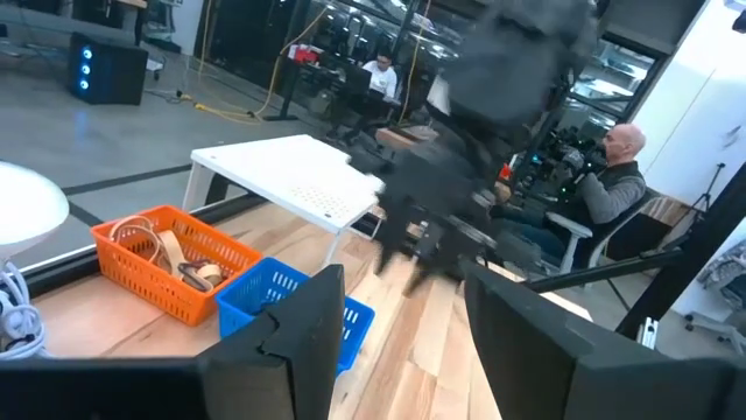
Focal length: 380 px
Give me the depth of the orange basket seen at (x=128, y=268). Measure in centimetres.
39.7
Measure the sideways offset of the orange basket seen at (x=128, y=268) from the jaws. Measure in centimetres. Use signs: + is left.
+27.3
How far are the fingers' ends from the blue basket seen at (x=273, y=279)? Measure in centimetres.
40.1
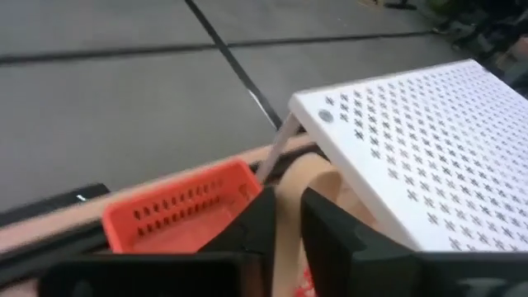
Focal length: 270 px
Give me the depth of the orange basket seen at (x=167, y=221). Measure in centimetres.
22.5
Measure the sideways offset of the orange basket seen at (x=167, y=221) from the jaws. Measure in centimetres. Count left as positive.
+9.3
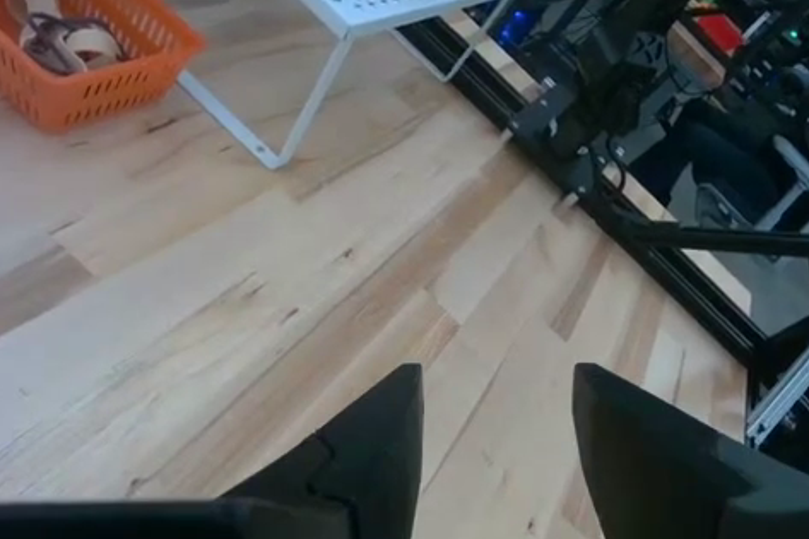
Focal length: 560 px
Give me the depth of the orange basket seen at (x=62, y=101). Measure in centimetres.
31.0
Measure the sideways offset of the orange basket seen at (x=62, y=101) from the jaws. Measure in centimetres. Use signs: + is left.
+23.3
